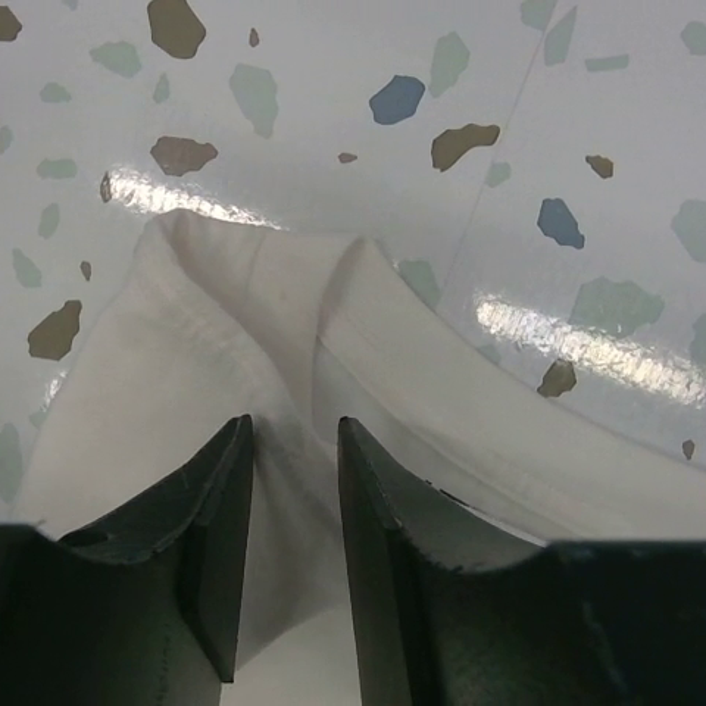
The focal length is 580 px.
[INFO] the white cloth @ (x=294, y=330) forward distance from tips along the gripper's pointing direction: 0.03 m
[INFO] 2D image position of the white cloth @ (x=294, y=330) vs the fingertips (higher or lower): higher
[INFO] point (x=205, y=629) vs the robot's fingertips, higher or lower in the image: lower
